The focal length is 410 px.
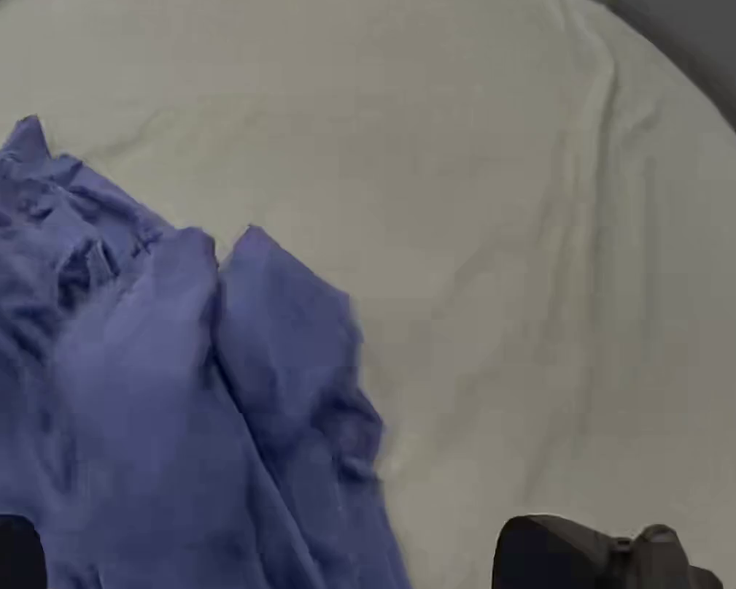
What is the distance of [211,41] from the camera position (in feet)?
1.359

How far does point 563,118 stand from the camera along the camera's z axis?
0.388 metres

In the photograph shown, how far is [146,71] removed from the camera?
1.201 ft

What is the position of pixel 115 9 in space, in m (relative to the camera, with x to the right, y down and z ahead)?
(-0.397, -0.511, 0.514)

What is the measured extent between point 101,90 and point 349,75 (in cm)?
26.1

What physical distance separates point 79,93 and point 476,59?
0.453 metres

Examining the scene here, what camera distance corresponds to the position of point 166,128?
30.8 centimetres

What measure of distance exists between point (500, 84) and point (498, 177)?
17.4cm

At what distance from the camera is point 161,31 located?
437 millimetres

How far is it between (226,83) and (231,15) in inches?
8.75

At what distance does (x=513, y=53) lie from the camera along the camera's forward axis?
47.6cm

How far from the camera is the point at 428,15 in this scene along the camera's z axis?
1.717 feet

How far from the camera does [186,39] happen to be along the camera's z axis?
420 mm

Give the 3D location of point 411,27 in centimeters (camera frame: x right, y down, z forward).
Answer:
(7.6, -34.9, 48.3)

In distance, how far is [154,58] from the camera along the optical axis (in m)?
0.386

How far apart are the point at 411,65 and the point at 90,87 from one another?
1.150 ft

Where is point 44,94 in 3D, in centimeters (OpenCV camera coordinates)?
(-35.8, -24.7, 34.3)
